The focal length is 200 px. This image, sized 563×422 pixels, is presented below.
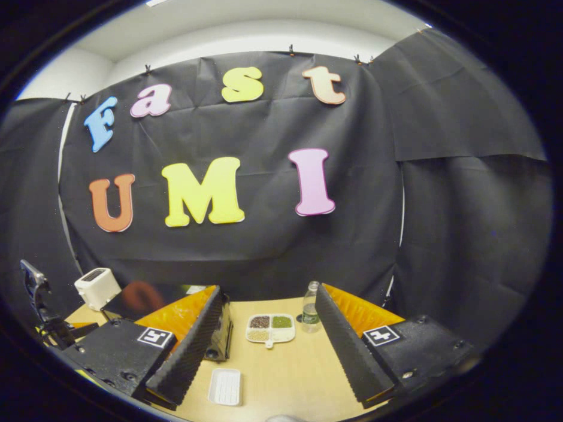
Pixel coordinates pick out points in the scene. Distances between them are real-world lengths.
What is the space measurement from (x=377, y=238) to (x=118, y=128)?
1428 millimetres

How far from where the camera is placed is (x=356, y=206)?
0.820 metres

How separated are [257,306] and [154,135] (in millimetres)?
950

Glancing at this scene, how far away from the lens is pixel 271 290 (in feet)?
2.661

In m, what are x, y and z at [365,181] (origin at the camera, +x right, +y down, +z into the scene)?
(0.377, -0.152, 0.809)

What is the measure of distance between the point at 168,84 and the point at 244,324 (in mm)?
1271

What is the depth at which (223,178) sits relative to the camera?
763mm

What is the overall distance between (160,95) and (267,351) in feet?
4.151

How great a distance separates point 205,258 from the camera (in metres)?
0.770

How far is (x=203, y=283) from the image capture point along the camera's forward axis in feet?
2.525

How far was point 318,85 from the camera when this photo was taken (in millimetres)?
752

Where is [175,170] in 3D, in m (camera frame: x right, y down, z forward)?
(-0.447, -0.198, 0.727)

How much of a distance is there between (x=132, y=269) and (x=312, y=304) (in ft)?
2.844

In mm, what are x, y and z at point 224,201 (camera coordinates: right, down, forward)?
(-230, -45, 770)

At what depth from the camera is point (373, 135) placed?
78.6cm

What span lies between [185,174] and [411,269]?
1127mm

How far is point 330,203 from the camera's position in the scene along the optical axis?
0.790 meters

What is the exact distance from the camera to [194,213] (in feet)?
2.481
